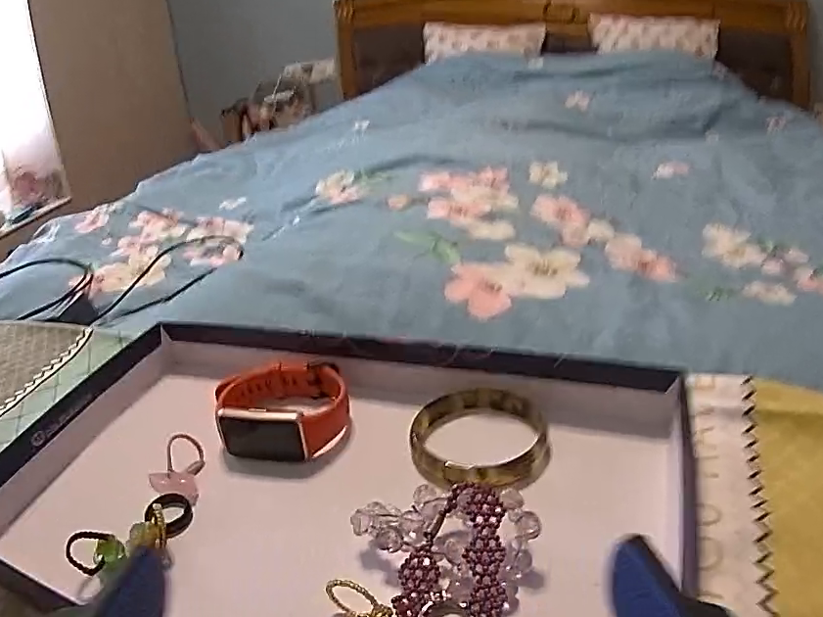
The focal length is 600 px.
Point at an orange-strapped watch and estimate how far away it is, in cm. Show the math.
Pixel: (259, 433)
Endpoints: (216, 411), (349, 411)
Apparent size = 349 − 216 = 133 px
True size ≈ 6.2 cm
Distance from the camera = focal length × true size ÷ apparent size = 600 × 6.2 ÷ 133 = 28.0 cm
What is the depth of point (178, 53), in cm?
252.6
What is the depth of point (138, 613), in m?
0.093
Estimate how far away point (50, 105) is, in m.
1.972
